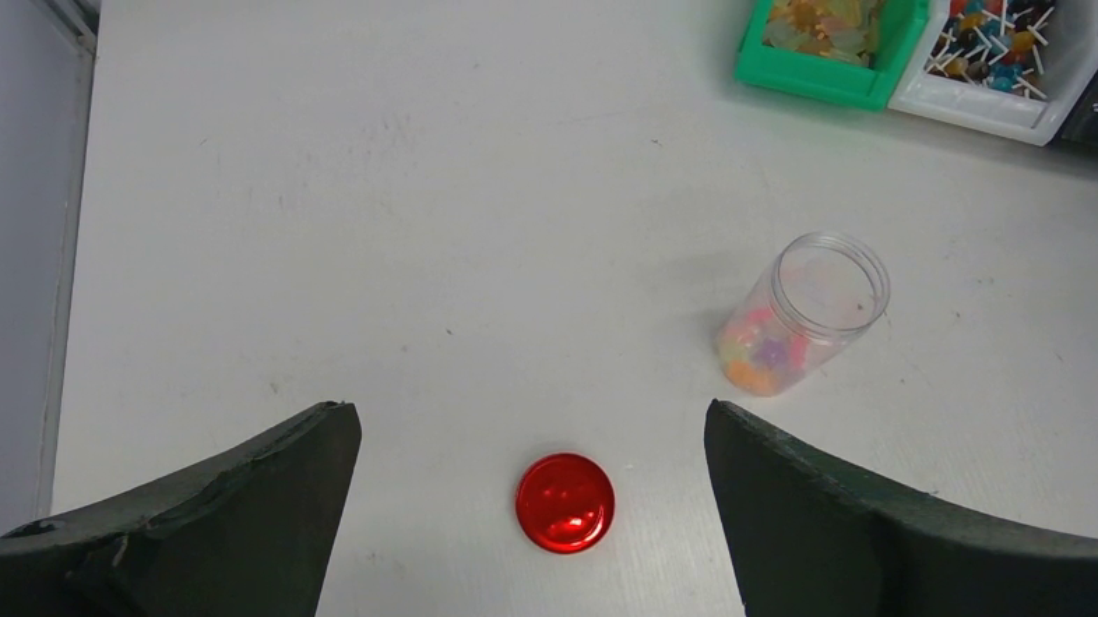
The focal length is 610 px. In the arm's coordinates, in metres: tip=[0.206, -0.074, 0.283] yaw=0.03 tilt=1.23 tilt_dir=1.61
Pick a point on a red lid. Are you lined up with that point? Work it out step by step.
Red lid: pixel (563, 492)
Where the gripper would land if lowered vertically: (542, 508)
Offset right in the image ≈ 0.014 m
Offset up in the image ≈ 0.011 m
Image right, in the arm's axes = (cos(yaw), sin(yaw)) = (cos(0.03), sin(0.03)) = (1.000, 0.030)
Image up, in the arm's axes = (-sin(yaw), cos(yaw)) = (-0.030, 1.000)
Move = offset right × image right + offset up × image up = 0.014 × (1.000, 0.030) + 0.011 × (-0.030, 1.000) = (0.014, 0.011) m
Target = tip + move = (0.206, -0.074) + (0.014, 0.011) = (0.220, -0.063) m
Length of the move = √(0.014² + 0.011²) = 0.018 m
Lined up (within 0.02 m)? 0.018 < 0.02, so yes
